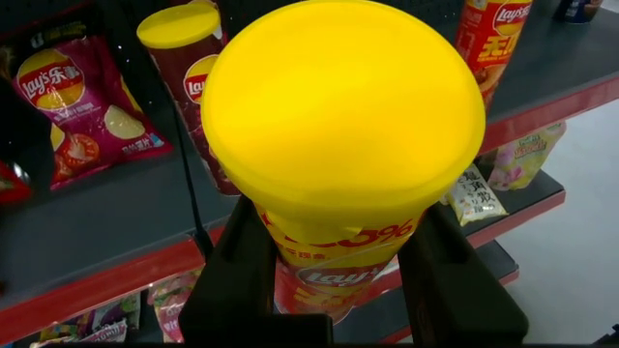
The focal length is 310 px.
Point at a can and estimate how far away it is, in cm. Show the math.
Pixel: (493, 19)
Edges: (457, 33), (511, 55)
Span in pixels = sqrt((511 - 457)^2 + (55 - 33)^2) = 58 px
True span: about 6.8 cm
Depth = focal length * true span / span in pixels = 310 * 6.8 / 58 = 36.3 cm
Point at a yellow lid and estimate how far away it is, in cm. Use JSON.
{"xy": [184, 23], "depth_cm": 25.9}
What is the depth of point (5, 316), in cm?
32.0
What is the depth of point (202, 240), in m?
0.36
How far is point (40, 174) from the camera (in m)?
0.46
